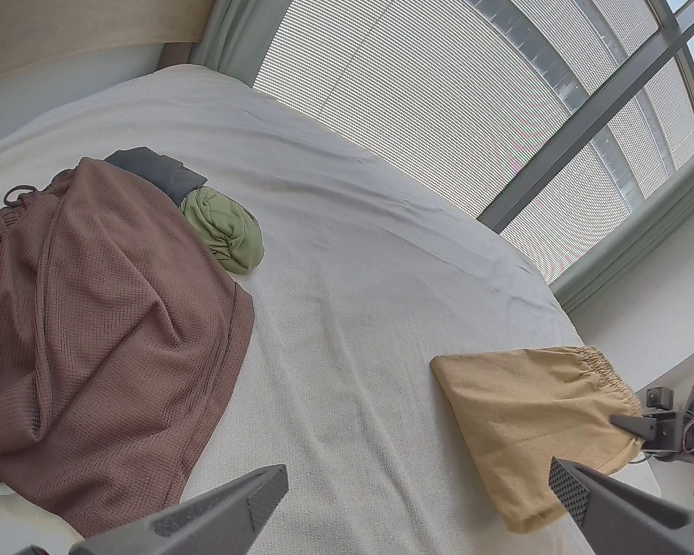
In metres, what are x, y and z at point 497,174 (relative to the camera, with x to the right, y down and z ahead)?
(0.777, -0.589, 1.350)

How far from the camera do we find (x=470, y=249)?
890 millimetres

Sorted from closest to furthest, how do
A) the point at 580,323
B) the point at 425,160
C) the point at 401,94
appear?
the point at 401,94 < the point at 425,160 < the point at 580,323

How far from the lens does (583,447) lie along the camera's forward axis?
0.20m

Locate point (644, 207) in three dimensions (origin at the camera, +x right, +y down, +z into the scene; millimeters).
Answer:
(1792, -550, 1141)

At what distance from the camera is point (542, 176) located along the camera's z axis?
3.956 feet

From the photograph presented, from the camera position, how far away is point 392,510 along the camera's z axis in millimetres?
211

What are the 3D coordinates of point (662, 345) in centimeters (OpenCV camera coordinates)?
(201.8, 35.5, 105.1)

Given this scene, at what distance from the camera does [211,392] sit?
0.23 metres

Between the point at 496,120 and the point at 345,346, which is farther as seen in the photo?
the point at 496,120

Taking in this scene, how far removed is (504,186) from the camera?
1.39 meters

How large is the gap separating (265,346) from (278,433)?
0.09m

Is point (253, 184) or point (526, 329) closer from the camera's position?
point (253, 184)

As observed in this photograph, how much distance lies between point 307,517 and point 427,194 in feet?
3.73

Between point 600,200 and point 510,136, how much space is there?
72.2 cm

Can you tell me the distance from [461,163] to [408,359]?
1.27 metres

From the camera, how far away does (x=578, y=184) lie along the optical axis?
4.014 ft

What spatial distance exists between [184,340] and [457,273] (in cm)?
61.0

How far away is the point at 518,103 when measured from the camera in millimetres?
1105

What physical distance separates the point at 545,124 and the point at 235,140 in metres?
1.44

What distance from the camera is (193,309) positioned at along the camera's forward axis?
0.814 feet

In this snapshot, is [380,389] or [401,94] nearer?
[380,389]

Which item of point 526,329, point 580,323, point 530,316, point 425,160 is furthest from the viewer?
point 580,323
